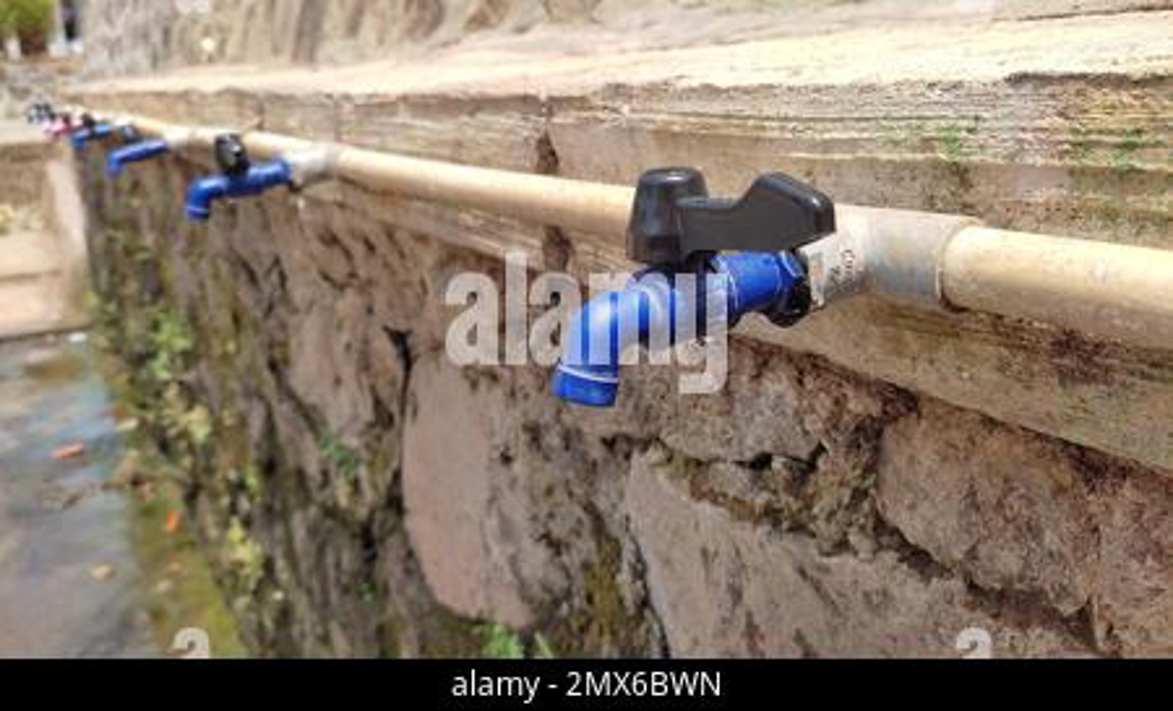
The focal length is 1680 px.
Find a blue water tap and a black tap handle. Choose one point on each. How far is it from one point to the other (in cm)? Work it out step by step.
Blue water tap: at (705, 259), depth ≈ 51.8 cm
Black tap handle: at (723, 220), depth ≈ 50.6 cm
Gap in the image plane ≈ 1.2 cm
Depth gap = 51.8 - 50.6 = 1.2 cm
Distance = √(gap in the image plane² + depth gap²) = √(1.2² + 1.2²) = 1.7 cm
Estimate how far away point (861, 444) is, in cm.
61.2
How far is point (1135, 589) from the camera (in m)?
0.521
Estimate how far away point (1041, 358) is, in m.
0.508
